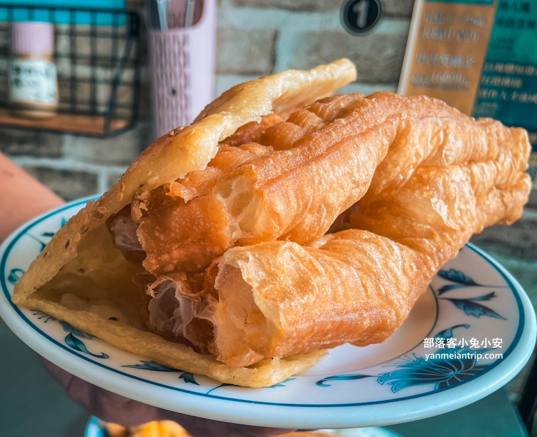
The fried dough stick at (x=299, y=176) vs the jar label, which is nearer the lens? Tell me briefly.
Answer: That would be the fried dough stick.
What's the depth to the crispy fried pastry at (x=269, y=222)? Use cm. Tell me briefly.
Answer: It's 23.4 centimeters away.
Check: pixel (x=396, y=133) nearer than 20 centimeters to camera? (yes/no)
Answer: No.
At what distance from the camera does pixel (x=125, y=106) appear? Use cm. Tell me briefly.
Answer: It's about 56.3 centimeters away.
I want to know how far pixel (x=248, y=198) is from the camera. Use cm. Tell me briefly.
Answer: It's about 23.4 centimeters away.
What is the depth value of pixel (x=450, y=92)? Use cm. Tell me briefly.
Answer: The camera is 50.6 centimeters from pixel (x=450, y=92).
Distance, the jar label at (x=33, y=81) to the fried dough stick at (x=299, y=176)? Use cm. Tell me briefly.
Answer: Somewhere around 36.1 centimeters.
